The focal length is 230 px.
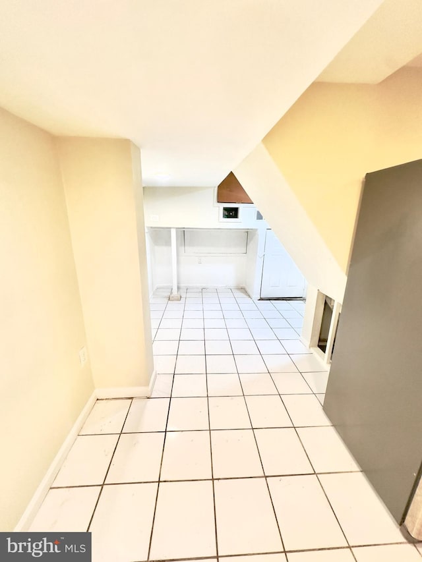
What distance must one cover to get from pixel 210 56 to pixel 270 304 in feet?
12.0

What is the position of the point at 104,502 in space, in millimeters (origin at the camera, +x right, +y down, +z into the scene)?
(-555, 1155, 1203)

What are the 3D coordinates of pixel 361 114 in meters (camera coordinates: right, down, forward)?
(0.86, -0.96, 1.33)

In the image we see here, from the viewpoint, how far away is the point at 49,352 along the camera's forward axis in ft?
4.25

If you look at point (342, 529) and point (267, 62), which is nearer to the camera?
point (267, 62)

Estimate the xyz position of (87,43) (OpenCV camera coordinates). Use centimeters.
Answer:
(-31, -60, 58)

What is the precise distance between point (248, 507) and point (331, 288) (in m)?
1.60

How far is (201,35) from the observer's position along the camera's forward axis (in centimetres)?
57

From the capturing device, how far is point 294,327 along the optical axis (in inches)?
124

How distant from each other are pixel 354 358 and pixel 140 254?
5.13ft

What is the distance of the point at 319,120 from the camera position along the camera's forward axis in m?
1.34

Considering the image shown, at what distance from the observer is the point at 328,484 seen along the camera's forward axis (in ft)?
4.30

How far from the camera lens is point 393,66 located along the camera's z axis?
1179 millimetres

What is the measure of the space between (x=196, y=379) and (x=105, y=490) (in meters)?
0.99

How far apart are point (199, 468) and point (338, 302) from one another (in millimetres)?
1684

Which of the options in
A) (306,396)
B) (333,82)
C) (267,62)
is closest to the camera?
(267,62)

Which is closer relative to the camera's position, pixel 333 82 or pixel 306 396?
pixel 333 82

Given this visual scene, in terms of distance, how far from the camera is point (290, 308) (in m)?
3.85

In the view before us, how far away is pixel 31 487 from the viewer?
1.15 meters

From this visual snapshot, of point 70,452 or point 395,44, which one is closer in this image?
point 395,44

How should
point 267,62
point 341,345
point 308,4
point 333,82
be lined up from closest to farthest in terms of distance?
point 308,4 → point 267,62 → point 333,82 → point 341,345

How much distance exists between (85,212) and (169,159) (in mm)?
869

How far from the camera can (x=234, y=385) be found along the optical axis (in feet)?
6.72
